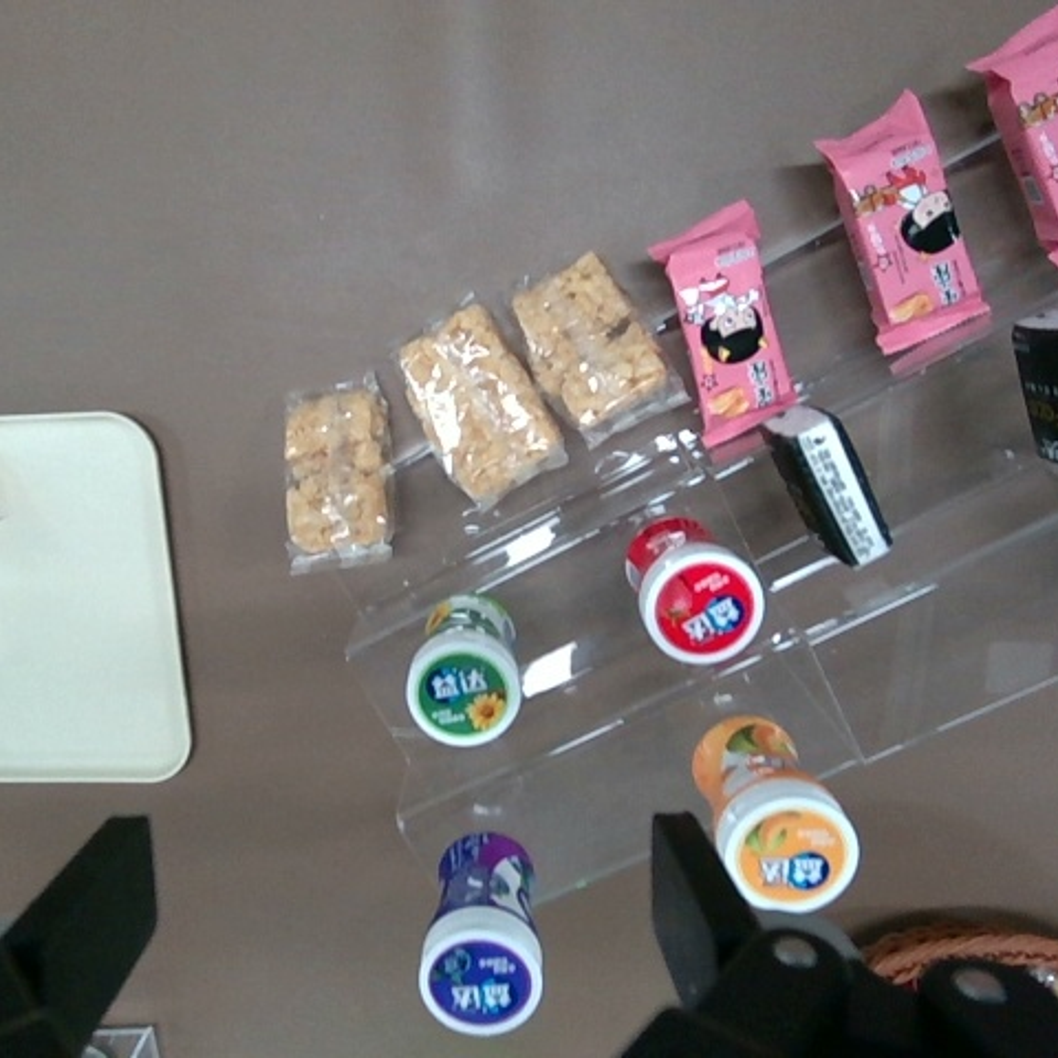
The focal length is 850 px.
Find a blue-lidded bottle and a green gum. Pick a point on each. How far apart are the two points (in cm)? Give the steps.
Blue-lidded bottle: at (483, 935), depth: about 36.5 cm
Green gum: at (466, 684), depth: about 40.5 cm
Offset in the image plane: about 10.2 cm
Depth offset = 40.5 - 36.5 = 4.0 cm
Distance = sqrt(offset in the image plane^2 + depth offset^2) = sqrt(10.2^2 + 4.0^2) = 11.0 cm
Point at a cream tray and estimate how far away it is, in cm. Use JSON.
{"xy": [34, 662], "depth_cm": 60.6}
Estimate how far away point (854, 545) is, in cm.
40.7
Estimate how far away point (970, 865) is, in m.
0.587
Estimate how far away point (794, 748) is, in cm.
41.4
